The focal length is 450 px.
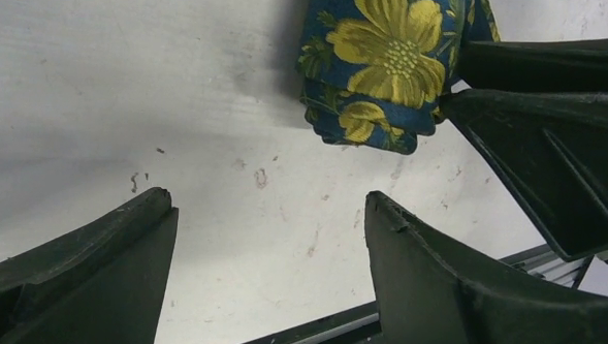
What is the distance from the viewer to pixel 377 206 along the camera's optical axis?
0.428 feet

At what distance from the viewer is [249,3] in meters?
0.172

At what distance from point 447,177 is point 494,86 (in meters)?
0.133

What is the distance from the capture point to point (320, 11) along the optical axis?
164 mm

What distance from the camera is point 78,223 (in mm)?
167

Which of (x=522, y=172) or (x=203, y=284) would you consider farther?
(x=203, y=284)

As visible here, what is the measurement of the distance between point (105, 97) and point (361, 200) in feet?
0.561

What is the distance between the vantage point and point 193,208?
0.199 m

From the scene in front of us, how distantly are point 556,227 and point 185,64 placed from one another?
0.531ft

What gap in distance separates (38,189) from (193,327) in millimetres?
116

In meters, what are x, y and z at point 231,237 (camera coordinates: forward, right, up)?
(0.222, -0.036, -0.032)

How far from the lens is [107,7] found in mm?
139

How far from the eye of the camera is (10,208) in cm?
14.8

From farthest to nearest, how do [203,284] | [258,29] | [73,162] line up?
[203,284]
[258,29]
[73,162]

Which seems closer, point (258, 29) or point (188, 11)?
point (188, 11)

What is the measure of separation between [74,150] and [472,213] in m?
0.333

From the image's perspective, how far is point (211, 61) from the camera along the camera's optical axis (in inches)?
6.78

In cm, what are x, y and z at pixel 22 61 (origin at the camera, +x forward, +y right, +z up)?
(13.1, -8.7, 3.4)

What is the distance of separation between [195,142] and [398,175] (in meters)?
0.154

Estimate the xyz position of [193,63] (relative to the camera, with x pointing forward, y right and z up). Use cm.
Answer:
(16.8, -4.3, 4.2)

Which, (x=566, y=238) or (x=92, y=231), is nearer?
(x=92, y=231)

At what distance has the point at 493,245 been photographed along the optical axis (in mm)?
464

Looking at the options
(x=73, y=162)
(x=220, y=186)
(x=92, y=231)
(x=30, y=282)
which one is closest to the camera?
(x=30, y=282)
